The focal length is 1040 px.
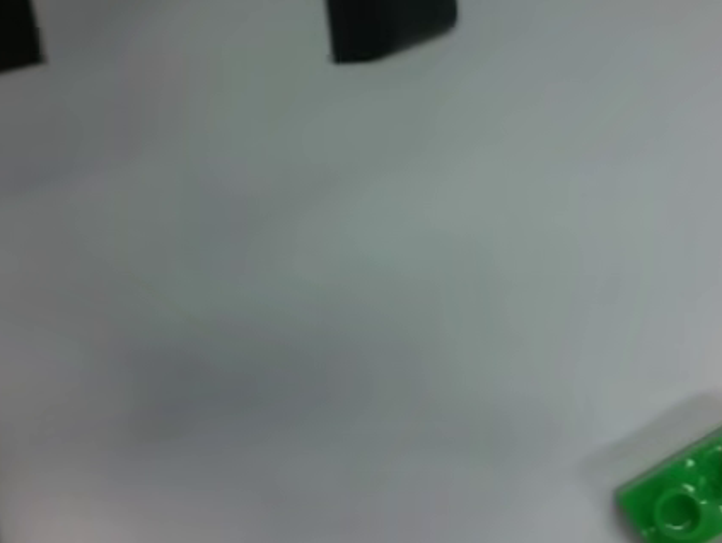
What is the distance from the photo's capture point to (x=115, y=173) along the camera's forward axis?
233 mm

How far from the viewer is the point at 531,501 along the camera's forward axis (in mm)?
214

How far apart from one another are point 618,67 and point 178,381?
0.115 m

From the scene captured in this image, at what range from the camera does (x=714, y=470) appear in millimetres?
201

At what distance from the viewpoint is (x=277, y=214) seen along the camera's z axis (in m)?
0.227

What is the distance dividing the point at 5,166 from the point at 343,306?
0.279 ft

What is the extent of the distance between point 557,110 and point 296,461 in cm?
9.3

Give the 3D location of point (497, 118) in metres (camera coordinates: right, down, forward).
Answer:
(0.029, -0.033, 0.223)

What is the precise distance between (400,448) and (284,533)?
0.030 meters

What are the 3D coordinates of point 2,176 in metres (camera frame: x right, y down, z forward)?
(-0.082, -0.022, 0.237)

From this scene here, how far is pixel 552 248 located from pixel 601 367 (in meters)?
0.026

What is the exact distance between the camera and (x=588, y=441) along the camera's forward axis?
0.702ft

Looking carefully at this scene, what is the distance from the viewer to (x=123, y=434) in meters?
0.227

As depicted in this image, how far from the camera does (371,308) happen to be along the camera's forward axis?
22.2 centimetres

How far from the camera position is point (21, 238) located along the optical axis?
23.4 centimetres

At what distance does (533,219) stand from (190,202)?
7.5 cm

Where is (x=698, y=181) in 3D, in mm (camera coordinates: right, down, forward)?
(69, -18, 216)

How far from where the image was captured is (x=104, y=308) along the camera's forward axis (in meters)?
0.230
